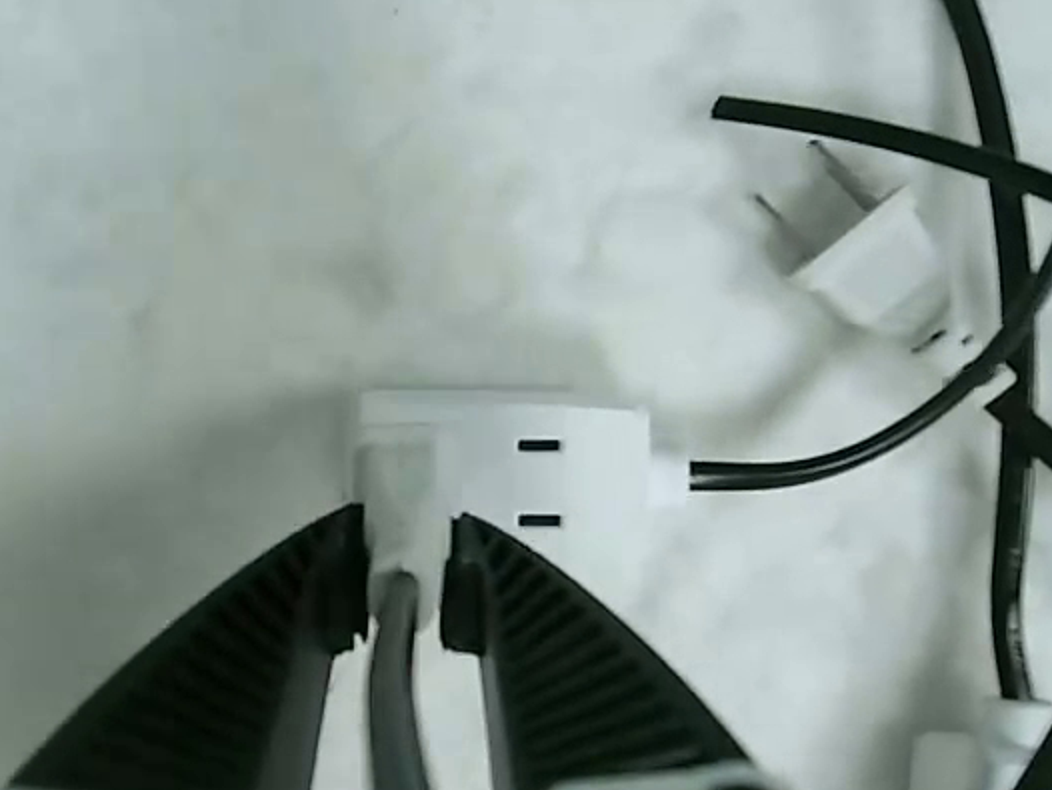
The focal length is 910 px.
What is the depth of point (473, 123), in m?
0.17
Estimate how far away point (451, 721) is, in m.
0.16
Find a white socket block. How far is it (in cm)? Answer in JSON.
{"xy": [551, 435], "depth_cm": 15.4}
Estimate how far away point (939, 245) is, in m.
0.17
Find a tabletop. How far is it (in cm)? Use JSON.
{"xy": [53, 225], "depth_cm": 16.2}
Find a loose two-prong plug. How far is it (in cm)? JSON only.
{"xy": [861, 255], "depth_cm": 16.0}
